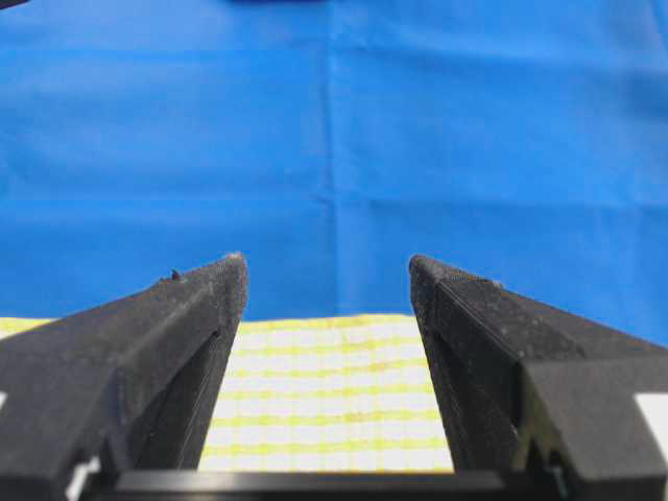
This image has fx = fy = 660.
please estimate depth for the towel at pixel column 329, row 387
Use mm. It's 318 mm away.
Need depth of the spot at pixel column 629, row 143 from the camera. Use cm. About 43.9 cm from the camera.
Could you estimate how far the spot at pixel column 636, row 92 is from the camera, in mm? The depth is 470 mm.
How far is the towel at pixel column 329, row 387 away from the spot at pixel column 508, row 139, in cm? 21.6 cm or so.
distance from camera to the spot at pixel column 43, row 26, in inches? 18.6 in from the camera.
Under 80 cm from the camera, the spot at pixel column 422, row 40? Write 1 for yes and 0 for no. 1
